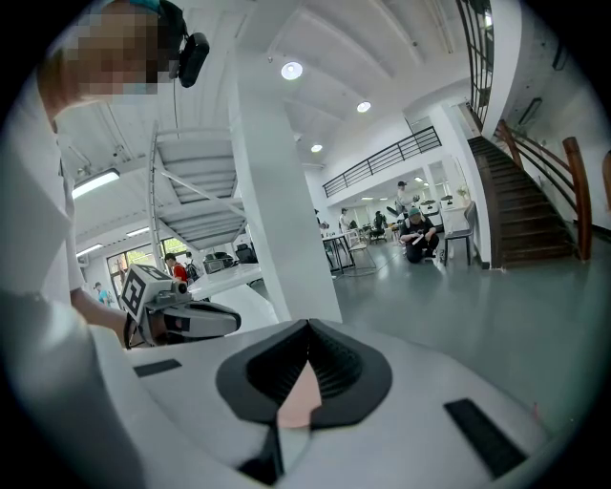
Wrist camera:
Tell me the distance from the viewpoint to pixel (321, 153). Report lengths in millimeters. 6505 mm
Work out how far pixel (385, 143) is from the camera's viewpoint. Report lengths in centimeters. 458.4 cm
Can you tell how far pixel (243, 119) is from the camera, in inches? 18.7 in
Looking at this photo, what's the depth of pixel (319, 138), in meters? 5.536 m
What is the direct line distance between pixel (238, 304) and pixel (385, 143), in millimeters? 6792 mm
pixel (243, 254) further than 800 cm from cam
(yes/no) No
